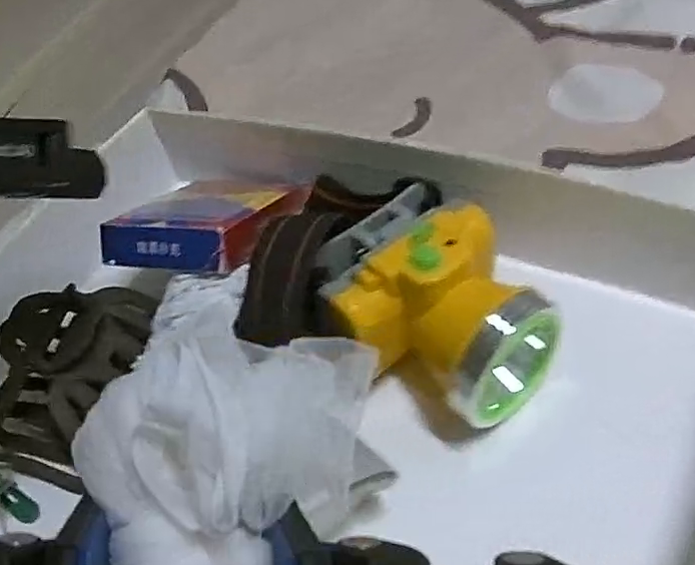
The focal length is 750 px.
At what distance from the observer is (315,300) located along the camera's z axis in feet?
0.857

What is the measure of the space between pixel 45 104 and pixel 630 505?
49.3 cm

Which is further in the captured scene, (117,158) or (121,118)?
(121,118)

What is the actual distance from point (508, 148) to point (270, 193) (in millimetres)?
124

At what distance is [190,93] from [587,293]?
0.262 meters

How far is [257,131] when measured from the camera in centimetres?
35.4

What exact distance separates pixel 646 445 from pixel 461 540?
7.5 centimetres

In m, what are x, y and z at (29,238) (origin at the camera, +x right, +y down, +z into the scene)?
(-0.152, -0.022, 0.337)

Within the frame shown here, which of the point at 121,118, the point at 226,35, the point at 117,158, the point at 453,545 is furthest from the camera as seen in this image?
the point at 121,118

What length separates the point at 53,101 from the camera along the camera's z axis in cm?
53.6

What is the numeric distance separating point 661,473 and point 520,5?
303 millimetres

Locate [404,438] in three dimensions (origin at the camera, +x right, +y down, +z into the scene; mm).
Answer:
(22, 56, 271)

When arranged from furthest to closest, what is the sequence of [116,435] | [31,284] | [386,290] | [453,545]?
[31,284]
[386,290]
[453,545]
[116,435]

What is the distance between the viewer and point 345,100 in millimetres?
422

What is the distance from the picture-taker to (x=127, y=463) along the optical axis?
12.6cm

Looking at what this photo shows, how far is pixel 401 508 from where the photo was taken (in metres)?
0.252

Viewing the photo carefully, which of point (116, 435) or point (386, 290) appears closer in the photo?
point (116, 435)

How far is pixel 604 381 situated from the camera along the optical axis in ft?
0.884

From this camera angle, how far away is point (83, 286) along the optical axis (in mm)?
366

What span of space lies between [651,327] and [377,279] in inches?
4.52

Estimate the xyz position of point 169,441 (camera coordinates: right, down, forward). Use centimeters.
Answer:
(-3.1, 2.8, 12.7)

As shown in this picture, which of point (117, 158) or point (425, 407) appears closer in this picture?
point (425, 407)

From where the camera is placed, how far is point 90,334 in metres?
0.281
